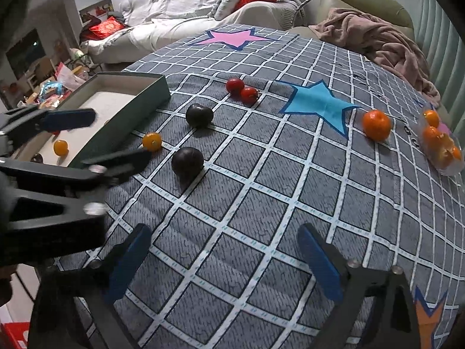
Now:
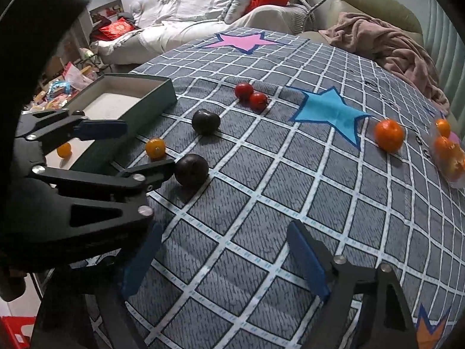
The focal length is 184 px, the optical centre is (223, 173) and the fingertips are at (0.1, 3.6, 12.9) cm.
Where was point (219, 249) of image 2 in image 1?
[217, 234]
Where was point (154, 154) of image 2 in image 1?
[151, 148]
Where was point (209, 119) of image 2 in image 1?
[202, 113]
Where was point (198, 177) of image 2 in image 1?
[194, 168]
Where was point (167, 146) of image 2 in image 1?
[163, 140]
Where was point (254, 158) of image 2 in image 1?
[246, 148]
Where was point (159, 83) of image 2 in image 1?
[153, 80]
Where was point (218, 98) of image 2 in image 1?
[210, 93]
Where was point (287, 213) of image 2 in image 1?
[279, 198]
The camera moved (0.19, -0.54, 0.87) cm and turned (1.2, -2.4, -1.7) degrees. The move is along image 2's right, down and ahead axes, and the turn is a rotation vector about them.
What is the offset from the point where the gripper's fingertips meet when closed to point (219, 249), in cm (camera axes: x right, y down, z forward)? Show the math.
In image 1: (217, 234)
Lens distortion: too large to triangulate
Depth by eye ≈ 11.6 cm
Right of the camera ≈ -0.3 cm
Down from the camera ≈ 5.1 cm
From the fingertips = (right, down, depth) − fingertips = (-0.3, 5.1, 11.6) − (0.1, 3.6, 12.9) = (-0.4, 1.5, -1.3) cm
Between the fingers? maybe
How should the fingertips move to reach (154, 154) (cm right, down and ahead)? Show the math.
In image 1: (151, 148)
Lens distortion: small
With the camera's turn undone = (151, 148) rotated by (-1.2, 2.4, 1.7) degrees = (161, 150)
Disparity in x = 161 − 154 = 7 px, too small to triangulate
Depth by eye ≈ 16.1 cm
Right of the camera ≈ -6.4 cm
Down from the camera ≈ -1.7 cm
From the fingertips = (right, down, depth) − fingertips = (-6.4, -1.7, 16.1) − (0.1, 3.6, 12.9) = (-6.5, -5.3, 3.2) cm
Between the fingers? no
